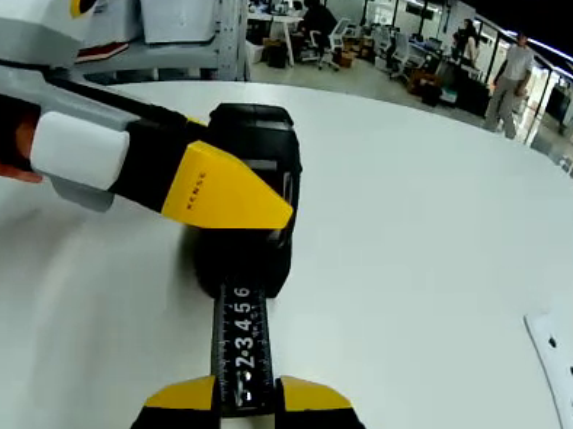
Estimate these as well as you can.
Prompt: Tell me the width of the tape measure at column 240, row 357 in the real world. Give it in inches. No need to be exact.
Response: approx. 1 in

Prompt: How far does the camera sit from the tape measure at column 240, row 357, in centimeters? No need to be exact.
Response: approx. 12 cm

